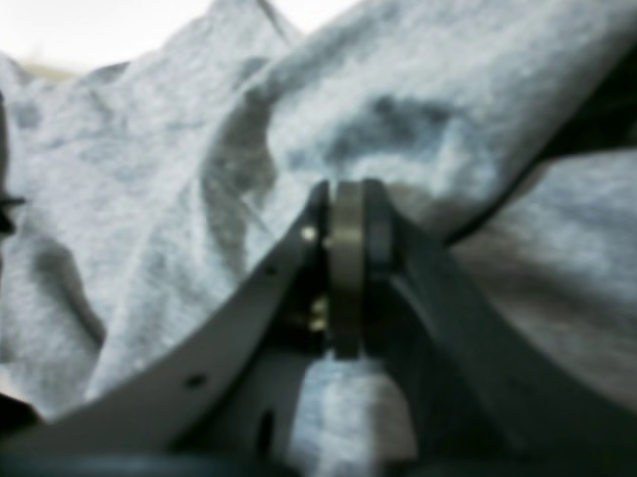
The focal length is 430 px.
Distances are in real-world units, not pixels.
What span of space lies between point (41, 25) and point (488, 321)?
303 mm

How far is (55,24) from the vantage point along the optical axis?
25.2 cm

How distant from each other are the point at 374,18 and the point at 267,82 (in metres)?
0.04

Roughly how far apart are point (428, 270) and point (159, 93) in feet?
0.55

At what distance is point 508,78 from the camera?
0.325 ft

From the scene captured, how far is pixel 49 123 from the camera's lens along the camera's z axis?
237 millimetres

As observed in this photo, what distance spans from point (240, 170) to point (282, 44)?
0.175ft

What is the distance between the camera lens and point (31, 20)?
10.49 inches

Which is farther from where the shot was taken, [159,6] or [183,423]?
[159,6]

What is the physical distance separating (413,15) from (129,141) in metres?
0.14

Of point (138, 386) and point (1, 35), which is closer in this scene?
point (138, 386)

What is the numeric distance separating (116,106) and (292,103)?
4.42 inches

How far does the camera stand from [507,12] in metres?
0.11

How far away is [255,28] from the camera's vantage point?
6.72 inches

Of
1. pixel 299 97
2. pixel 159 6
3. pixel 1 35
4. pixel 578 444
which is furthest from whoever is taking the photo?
pixel 1 35

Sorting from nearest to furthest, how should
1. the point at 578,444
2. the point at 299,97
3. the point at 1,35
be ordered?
1. the point at 578,444
2. the point at 299,97
3. the point at 1,35

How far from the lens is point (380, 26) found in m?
0.14

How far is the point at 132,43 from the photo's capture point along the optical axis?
21.6cm

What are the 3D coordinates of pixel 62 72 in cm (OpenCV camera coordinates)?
(-14.2, -9.3, 24.8)

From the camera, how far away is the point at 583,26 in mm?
95

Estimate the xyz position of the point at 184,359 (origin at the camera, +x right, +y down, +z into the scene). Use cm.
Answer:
(-1.9, 1.7, 6.3)

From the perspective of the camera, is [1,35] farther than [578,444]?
Yes

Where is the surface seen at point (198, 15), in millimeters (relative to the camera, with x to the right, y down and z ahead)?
(-52, -98, 190)
